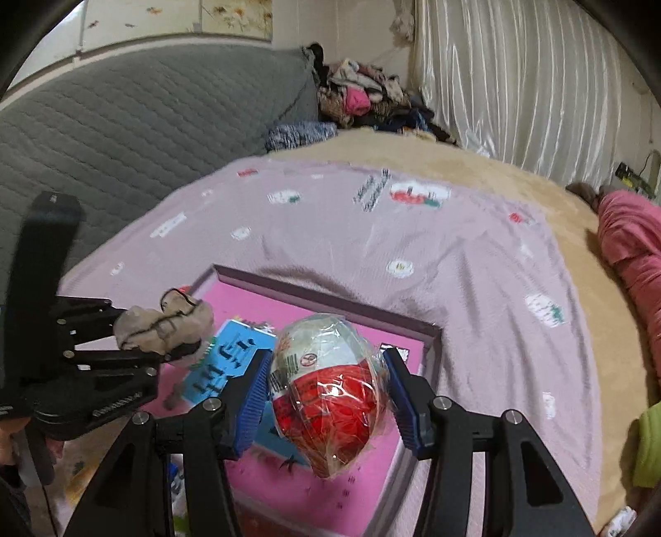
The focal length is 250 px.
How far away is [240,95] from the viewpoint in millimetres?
771

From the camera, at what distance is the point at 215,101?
68.6 cm

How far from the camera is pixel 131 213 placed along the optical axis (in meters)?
0.55

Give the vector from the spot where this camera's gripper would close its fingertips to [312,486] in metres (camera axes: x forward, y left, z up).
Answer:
(0.032, 0.014, -0.125)

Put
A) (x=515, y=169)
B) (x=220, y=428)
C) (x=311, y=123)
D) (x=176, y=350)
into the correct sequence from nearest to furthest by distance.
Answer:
(x=220, y=428) < (x=176, y=350) < (x=515, y=169) < (x=311, y=123)

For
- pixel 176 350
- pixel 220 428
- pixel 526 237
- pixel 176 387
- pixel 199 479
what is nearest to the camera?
pixel 199 479

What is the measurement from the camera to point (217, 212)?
482 mm

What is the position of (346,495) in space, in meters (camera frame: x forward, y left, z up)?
(0.154, -0.015, -0.166)

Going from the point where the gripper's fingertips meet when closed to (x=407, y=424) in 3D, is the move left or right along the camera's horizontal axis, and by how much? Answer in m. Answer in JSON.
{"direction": "right", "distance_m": 0.025}

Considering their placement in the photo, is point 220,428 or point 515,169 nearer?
point 220,428

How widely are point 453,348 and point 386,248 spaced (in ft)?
0.59

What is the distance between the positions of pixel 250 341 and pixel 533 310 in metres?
0.38

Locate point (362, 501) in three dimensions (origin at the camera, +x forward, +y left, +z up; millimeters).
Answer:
(149, -28, -170)

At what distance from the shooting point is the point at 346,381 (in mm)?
89

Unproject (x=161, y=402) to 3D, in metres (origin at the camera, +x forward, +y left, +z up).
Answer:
(0.210, 0.180, -0.122)

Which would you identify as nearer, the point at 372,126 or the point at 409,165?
the point at 409,165

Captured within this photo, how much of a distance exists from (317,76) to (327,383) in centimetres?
178.0

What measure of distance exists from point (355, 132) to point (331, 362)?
4.732 feet

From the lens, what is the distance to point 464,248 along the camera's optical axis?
1.184 feet

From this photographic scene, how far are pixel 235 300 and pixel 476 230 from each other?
0.42 meters

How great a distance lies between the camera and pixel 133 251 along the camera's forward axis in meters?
0.40

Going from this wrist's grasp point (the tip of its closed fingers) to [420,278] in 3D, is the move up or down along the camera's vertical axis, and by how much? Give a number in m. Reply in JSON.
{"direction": "up", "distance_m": 0.051}

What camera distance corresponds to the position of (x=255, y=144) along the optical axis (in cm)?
92.4

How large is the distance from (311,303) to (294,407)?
21.1 cm

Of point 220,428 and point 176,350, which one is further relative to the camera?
point 176,350

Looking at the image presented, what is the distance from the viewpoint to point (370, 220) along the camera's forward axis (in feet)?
1.41

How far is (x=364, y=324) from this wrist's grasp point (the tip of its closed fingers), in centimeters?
15.5
